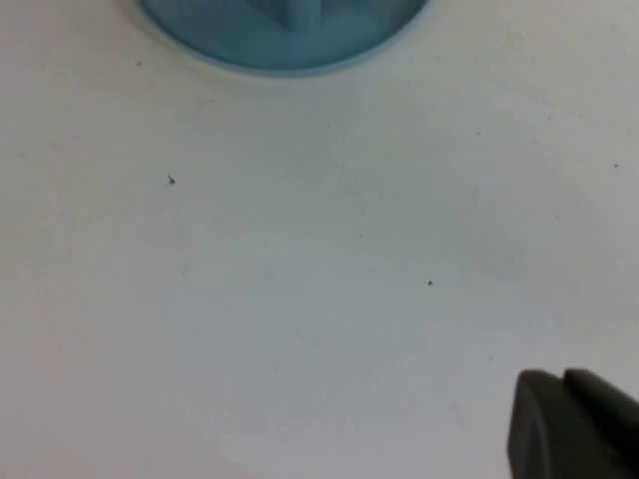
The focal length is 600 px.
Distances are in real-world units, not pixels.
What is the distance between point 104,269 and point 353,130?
14.6 centimetres

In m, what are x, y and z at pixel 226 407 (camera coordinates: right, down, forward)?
(-0.041, 0.070, 0.272)

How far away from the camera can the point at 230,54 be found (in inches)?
13.21

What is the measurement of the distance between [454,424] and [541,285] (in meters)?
0.080

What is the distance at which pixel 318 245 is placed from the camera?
0.986 ft

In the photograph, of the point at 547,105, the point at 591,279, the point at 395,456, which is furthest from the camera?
the point at 547,105

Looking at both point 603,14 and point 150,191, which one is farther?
point 603,14

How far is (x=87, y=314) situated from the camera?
0.942ft

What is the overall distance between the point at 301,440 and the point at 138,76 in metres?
0.213

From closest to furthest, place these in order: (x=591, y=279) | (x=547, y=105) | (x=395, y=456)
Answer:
(x=395, y=456)
(x=591, y=279)
(x=547, y=105)

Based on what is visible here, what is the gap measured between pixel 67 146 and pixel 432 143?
0.192 meters

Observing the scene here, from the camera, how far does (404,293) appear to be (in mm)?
292

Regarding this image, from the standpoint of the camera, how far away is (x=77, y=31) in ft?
1.135

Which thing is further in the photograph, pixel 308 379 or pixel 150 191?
pixel 150 191

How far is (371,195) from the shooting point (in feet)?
1.020

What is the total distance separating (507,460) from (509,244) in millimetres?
102

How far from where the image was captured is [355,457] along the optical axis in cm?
26.6

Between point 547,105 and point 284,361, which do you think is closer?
point 284,361

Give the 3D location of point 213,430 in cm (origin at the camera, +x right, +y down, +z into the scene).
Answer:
(-4.6, 7.9, 26.9)

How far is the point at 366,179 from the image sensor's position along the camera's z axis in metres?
0.314

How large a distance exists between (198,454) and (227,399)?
26 millimetres

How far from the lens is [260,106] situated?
0.329 metres

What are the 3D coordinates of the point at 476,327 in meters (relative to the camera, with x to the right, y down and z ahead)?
(0.075, 0.036, 0.287)
